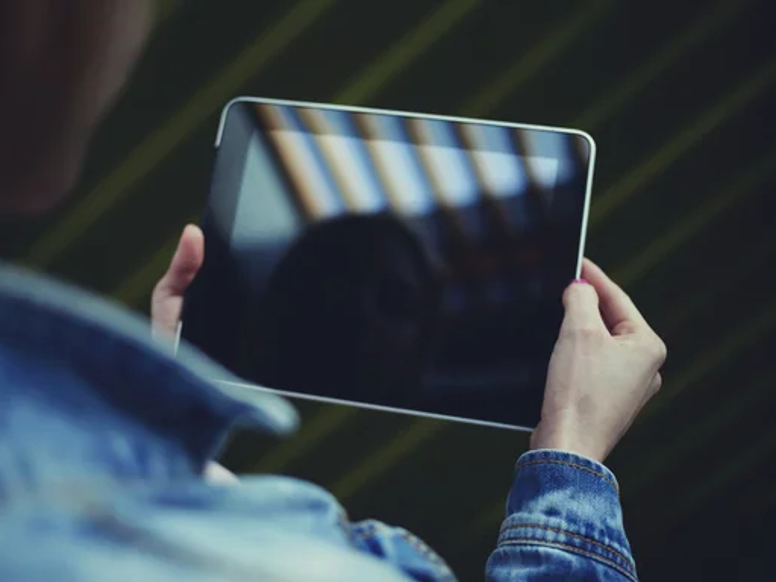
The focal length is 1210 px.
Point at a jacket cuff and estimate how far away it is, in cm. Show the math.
Location: (567, 508)
Edges: (516, 475), (634, 563)
Span in the image = √((634 - 516)² + (563 - 475)²) = 147 px
Physical span ≈ 9.0 cm
Depth = focal length × physical span / span in the image = 1210 × 9.0 / 147 = 74.1 cm
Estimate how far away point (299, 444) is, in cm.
109.0
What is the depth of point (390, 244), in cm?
87.2
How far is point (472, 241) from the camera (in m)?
0.865
